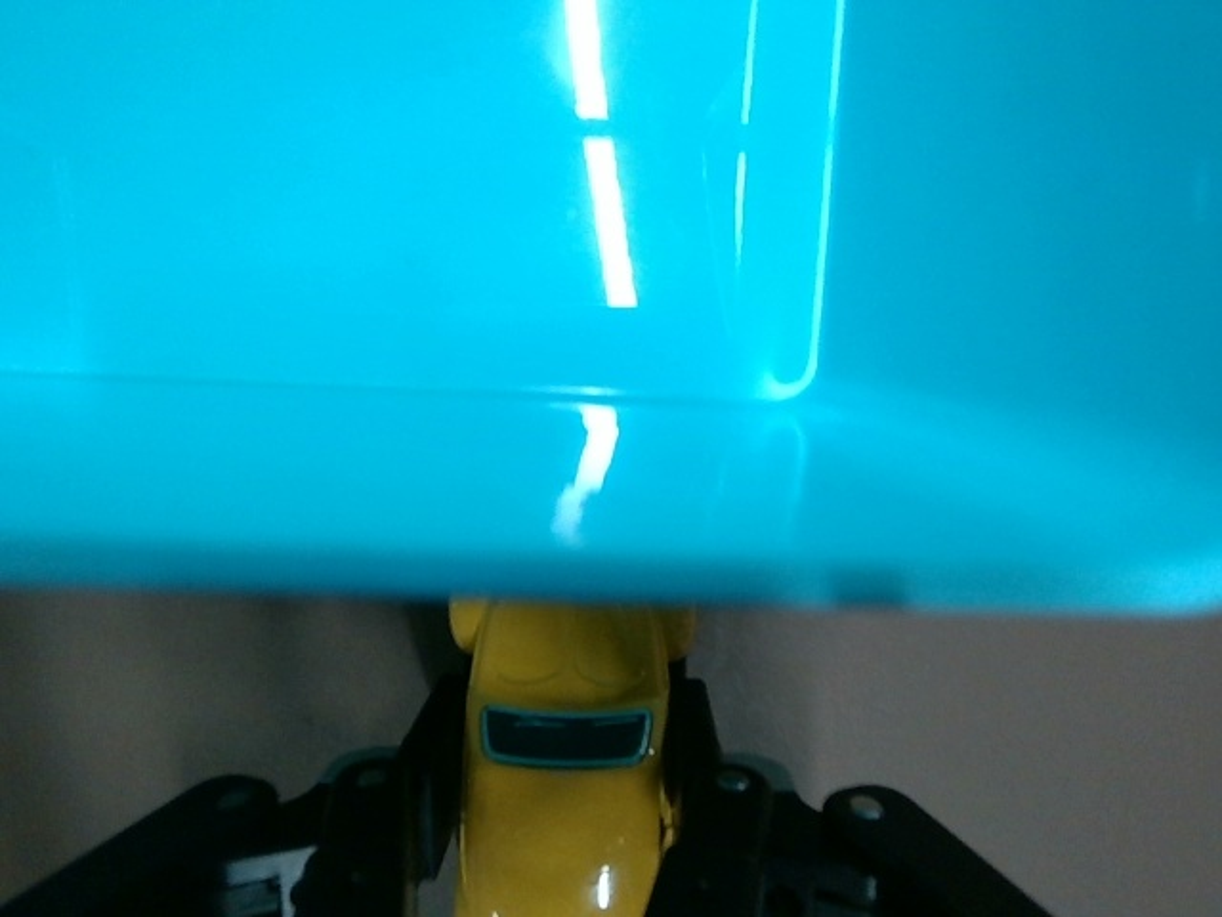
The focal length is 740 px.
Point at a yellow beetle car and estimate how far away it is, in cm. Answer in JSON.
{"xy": [566, 826], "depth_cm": 12.8}
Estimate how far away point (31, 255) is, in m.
0.146
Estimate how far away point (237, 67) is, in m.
0.144
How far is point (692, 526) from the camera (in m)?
0.142
